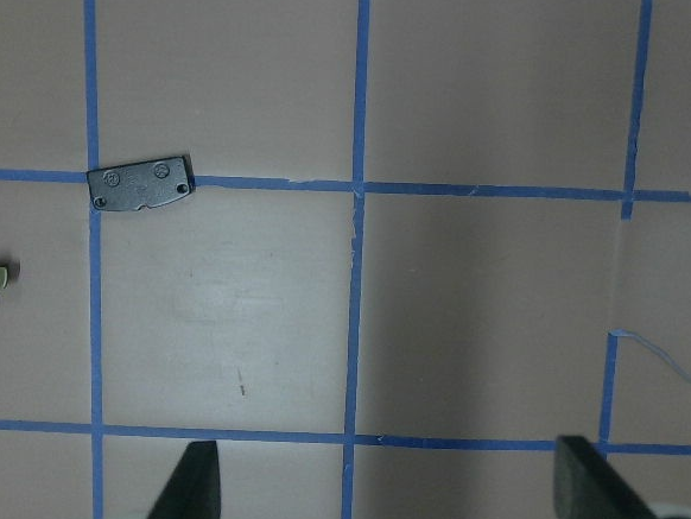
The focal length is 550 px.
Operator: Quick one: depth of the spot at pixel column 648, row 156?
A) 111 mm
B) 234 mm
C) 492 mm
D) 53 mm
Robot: C)
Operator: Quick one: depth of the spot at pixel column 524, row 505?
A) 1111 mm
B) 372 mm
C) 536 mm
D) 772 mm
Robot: C)
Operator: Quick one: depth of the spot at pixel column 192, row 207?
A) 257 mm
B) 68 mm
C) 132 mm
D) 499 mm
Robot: D)
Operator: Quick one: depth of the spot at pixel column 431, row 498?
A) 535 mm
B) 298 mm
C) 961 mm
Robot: A)
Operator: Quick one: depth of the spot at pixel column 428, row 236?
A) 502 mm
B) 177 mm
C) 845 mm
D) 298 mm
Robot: A)
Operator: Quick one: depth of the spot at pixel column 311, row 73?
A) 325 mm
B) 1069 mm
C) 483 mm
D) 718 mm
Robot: C)
